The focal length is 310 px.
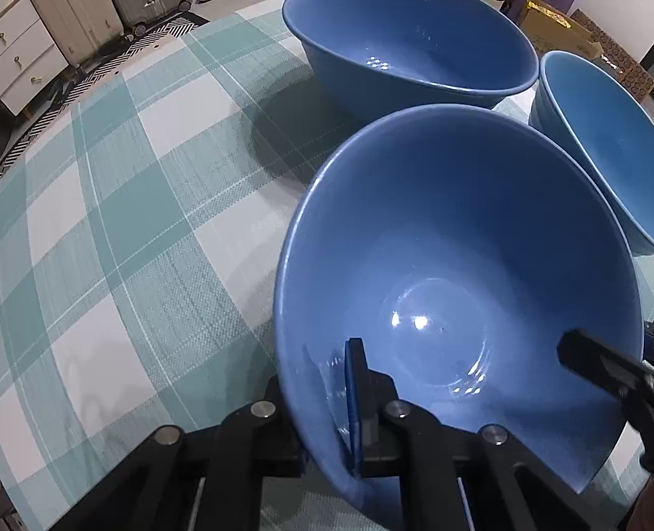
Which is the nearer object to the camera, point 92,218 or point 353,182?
point 353,182

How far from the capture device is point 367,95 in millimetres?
148

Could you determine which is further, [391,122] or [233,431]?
[391,122]

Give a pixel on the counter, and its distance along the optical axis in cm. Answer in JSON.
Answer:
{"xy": [94, 233], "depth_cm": 19.2}

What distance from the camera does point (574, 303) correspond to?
13.0cm

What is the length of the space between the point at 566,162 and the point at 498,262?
0.223 ft

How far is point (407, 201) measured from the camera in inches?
5.49

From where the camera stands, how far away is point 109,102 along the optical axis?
23.5 centimetres

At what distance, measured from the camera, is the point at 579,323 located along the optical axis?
0.126 metres

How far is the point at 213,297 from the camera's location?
0.591 feet

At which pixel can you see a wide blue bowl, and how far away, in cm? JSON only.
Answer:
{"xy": [410, 34], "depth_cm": 20.7}

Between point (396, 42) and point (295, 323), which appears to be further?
point (396, 42)

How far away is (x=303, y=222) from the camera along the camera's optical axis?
96 millimetres

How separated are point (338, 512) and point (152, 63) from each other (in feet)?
1.405

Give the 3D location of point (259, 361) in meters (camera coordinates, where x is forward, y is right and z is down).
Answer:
(0.170, -0.038, 0.054)

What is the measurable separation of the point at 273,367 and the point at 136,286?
0.107 m

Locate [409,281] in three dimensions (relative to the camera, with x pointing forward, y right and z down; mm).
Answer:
(154, 41, 8)

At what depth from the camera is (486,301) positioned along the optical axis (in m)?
0.157

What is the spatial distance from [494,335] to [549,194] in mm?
81
